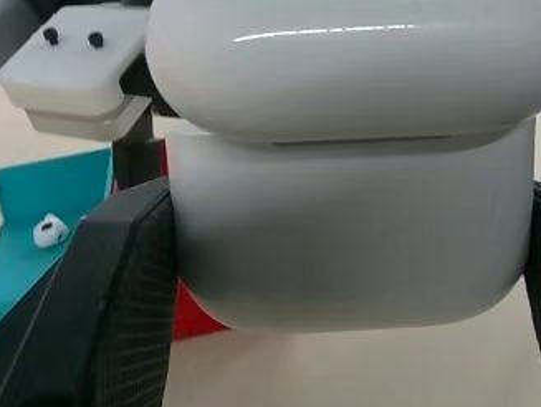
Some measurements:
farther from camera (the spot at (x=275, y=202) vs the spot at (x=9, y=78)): the spot at (x=9, y=78)
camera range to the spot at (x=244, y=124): 8 cm
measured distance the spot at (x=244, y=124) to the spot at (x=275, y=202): 1 cm
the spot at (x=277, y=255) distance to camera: 9 cm
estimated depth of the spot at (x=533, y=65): 7 cm
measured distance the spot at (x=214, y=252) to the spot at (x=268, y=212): 1 cm
